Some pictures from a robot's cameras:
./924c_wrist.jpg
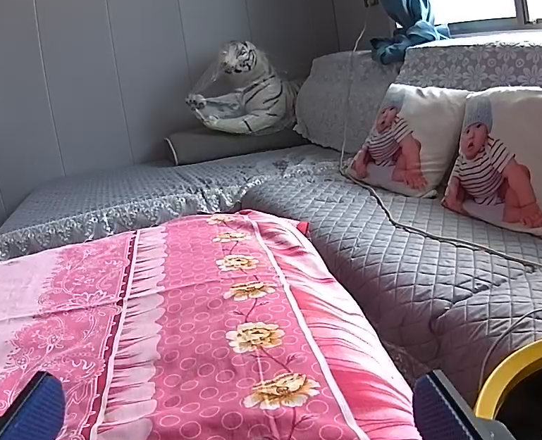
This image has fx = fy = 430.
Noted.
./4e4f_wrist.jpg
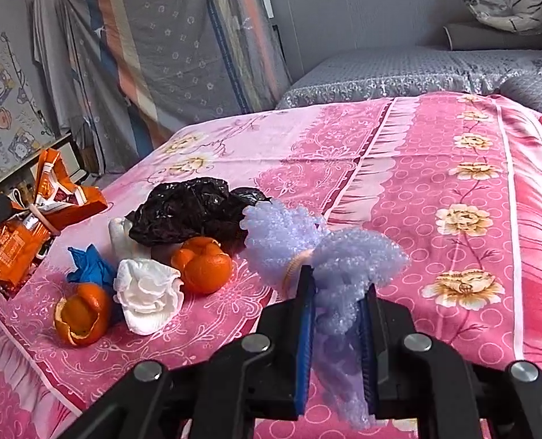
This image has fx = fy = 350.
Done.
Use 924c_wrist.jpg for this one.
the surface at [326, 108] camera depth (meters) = 2.09
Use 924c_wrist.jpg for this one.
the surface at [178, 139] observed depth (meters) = 2.15
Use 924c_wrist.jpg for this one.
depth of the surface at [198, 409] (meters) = 0.29
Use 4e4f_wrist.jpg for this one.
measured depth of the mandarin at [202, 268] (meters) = 0.29
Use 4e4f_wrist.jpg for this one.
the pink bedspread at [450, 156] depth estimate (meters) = 0.36
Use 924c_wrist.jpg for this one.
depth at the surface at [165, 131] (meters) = 2.37
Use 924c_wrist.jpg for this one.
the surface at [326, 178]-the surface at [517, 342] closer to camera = surface at [517, 342]
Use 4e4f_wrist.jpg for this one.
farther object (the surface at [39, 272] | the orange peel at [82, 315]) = surface at [39, 272]
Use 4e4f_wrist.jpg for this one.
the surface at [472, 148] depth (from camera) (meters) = 0.37
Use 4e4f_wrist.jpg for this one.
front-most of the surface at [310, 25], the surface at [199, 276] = surface at [199, 276]
